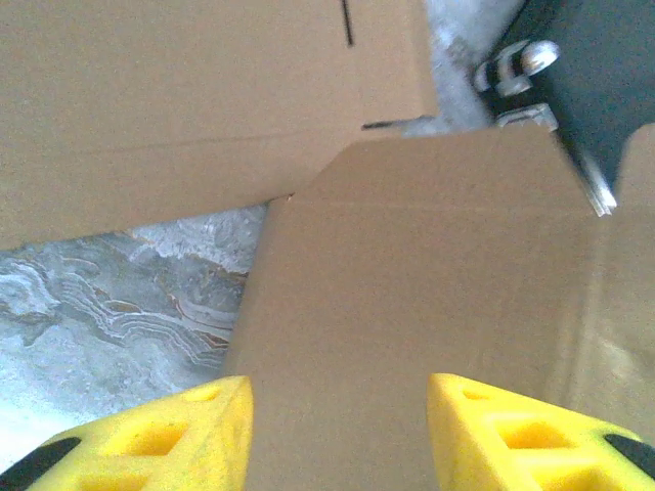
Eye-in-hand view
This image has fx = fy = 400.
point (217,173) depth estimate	21.9 cm
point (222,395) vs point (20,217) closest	Point (222,395)
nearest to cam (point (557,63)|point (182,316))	Point (182,316)
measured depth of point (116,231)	20.2 cm
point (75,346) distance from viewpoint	19.5 cm
